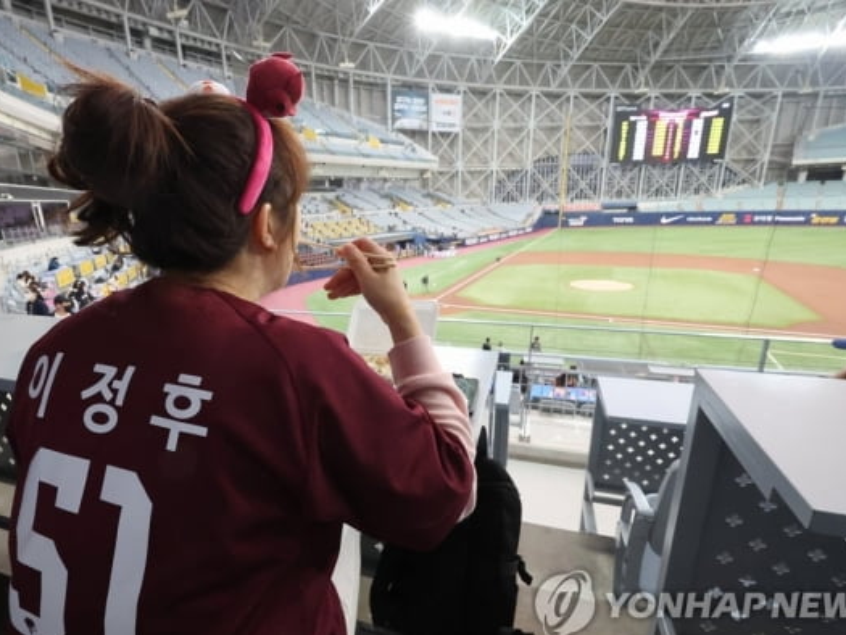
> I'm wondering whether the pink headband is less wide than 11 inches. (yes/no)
Yes
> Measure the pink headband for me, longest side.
7.5 inches
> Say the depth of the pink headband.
25.7 inches
